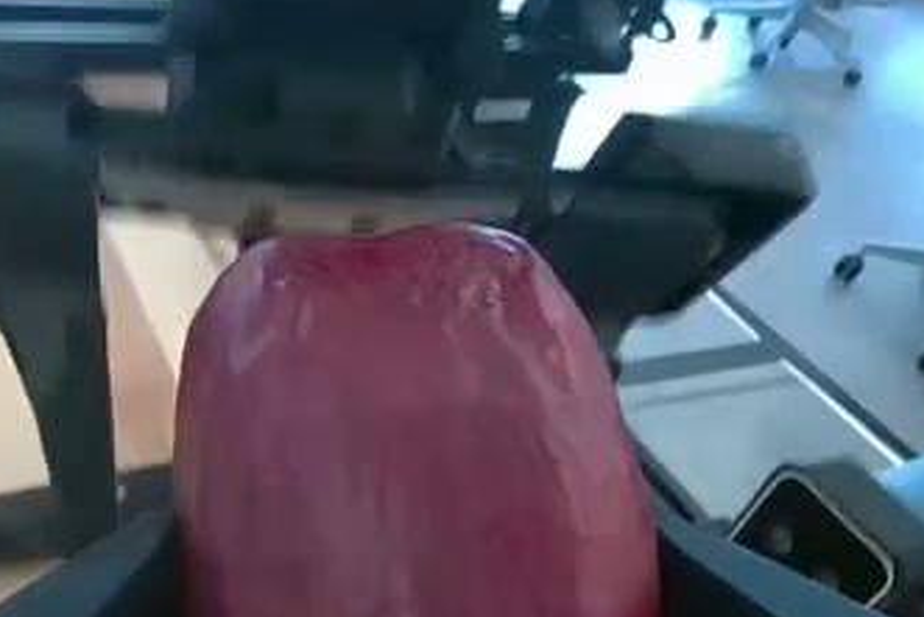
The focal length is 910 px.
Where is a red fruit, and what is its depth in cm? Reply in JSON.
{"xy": [411, 554], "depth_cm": 8.2}
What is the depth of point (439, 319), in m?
0.092
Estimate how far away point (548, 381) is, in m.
0.090
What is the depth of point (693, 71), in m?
3.378
